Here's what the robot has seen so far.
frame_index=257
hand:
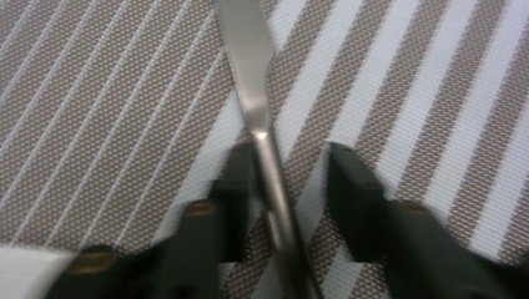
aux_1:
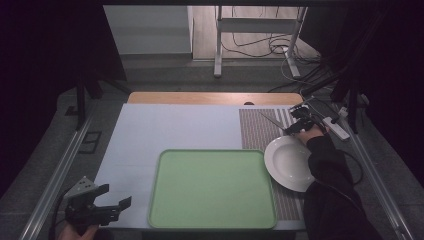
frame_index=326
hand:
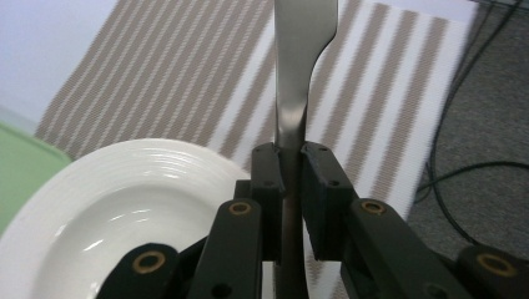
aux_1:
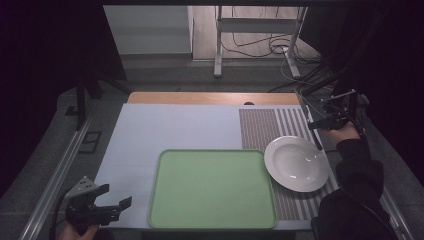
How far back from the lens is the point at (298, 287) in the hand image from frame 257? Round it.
0.10 m

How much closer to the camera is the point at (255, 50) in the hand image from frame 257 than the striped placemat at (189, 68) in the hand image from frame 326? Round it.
0.11 m

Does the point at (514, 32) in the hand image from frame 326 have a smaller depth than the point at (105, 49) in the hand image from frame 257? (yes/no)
no

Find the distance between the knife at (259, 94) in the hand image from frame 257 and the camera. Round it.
0.11 m

